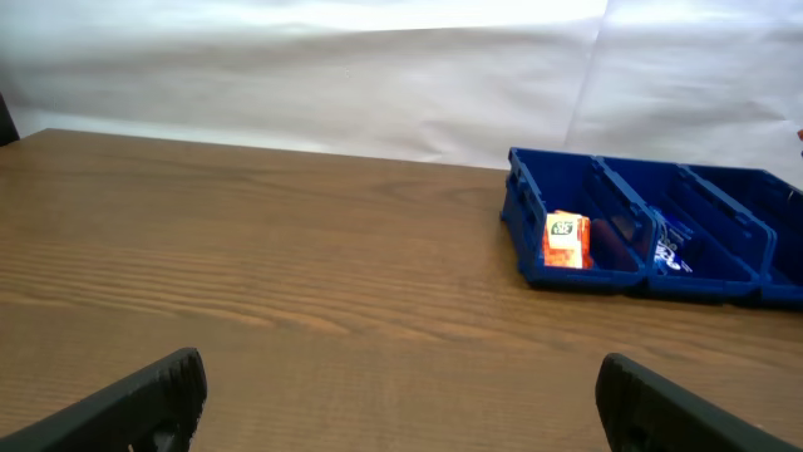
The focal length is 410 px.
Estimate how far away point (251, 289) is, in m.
0.355
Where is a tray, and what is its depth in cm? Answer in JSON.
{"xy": [527, 239], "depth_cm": 38.6}
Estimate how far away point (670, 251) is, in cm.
40.7
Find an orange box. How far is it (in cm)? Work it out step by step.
Position in the image: (567, 239)
Opposite edges: (567, 212), (567, 268)
Size in pixels = 268 - 212 = 56 px
Actual size ≈ 5.2 cm
Depth = focal length * actual size / size in pixels = 410 * 5.2 / 56 = 38.1 cm
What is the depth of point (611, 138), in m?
0.560
